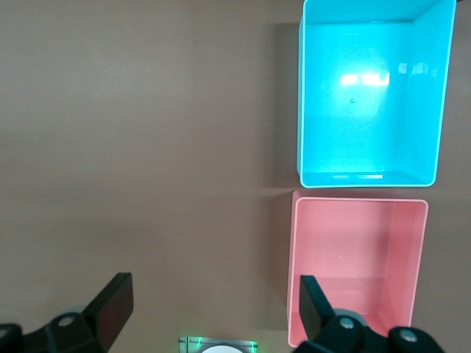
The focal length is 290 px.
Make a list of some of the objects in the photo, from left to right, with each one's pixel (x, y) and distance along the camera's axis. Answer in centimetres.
1. pink plastic bin: [364, 254]; 63.6 cm
2. blue plastic bin: [373, 73]; 56.6 cm

